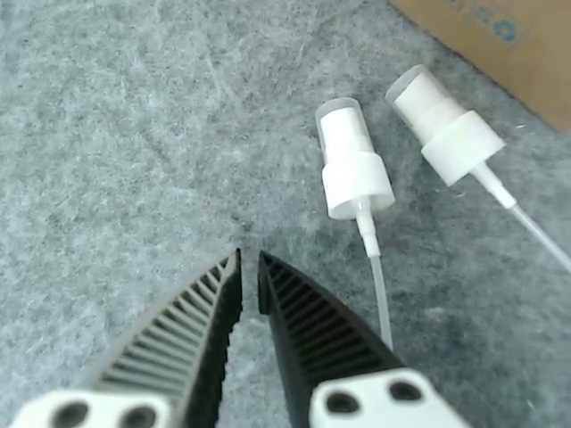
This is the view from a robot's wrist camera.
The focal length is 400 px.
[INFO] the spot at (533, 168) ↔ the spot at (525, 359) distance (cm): 6.2
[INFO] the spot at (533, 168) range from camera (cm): 13.4
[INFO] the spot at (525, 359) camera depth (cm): 12.5
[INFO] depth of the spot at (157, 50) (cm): 16.0
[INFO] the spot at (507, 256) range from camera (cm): 13.1
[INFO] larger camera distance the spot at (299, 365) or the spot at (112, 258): spot at (112, 258)
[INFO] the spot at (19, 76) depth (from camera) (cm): 16.5
